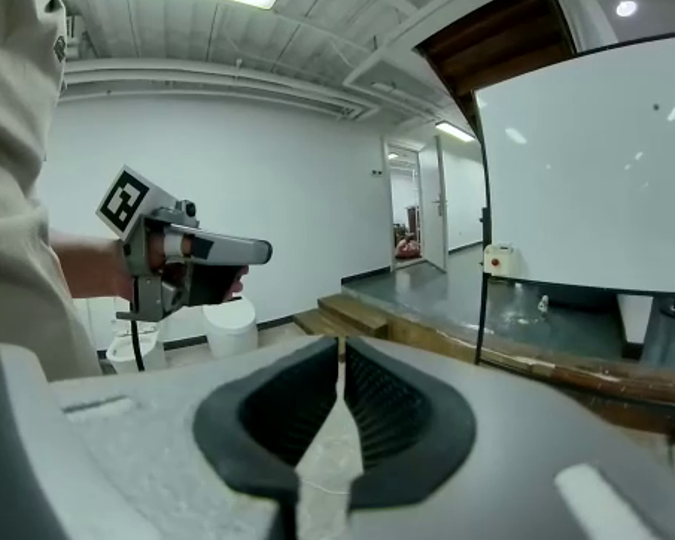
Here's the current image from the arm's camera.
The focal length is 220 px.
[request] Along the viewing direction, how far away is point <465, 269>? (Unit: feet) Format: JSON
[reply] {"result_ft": 10.2}
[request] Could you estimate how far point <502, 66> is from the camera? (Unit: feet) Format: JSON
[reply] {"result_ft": 4.1}
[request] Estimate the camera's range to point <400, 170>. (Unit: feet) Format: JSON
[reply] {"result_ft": 12.7}
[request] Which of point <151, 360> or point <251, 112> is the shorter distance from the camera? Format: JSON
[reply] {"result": "point <151, 360>"}
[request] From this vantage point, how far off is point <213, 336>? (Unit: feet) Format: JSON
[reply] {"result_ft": 5.2}
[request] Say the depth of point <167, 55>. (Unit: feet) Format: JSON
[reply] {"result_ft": 4.1}
